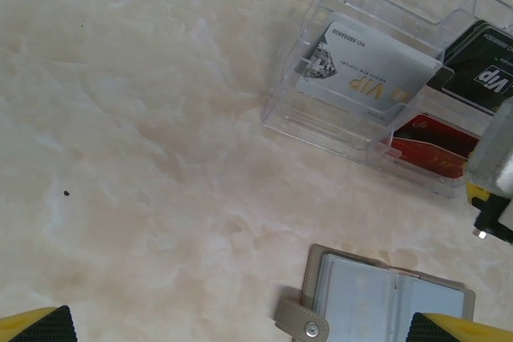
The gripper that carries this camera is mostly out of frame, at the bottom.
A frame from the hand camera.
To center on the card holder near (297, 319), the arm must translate right.
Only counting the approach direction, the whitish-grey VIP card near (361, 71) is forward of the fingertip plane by 20 centimetres.
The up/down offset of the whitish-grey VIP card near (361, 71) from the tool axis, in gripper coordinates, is 5 centimetres up.
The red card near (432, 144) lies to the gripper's right.
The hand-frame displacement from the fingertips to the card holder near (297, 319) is 4 centimetres right, 11 centimetres down and 11 centimetres forward.
